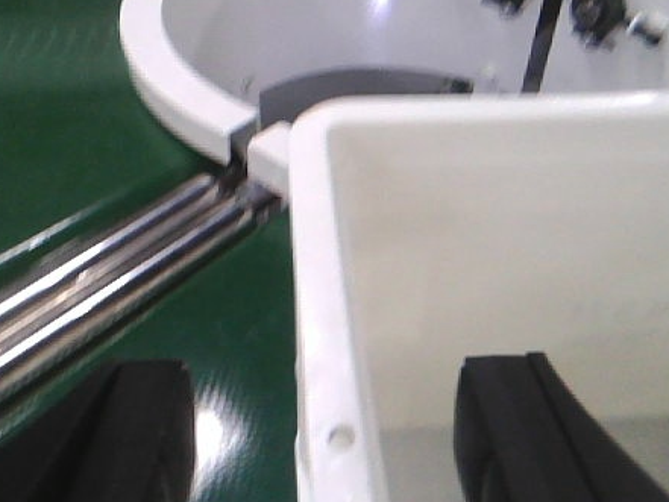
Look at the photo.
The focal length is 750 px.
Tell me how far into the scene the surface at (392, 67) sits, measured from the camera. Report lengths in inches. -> The camera is 43 in from the surface at (392, 67).
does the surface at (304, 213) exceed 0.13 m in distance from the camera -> yes
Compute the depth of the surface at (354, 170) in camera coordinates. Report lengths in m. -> About 0.30 m from the camera.
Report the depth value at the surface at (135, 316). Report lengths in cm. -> That's 50 cm.
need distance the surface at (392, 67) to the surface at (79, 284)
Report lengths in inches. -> Close to 27 in.
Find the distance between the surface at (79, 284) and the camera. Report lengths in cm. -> 52 cm or so.
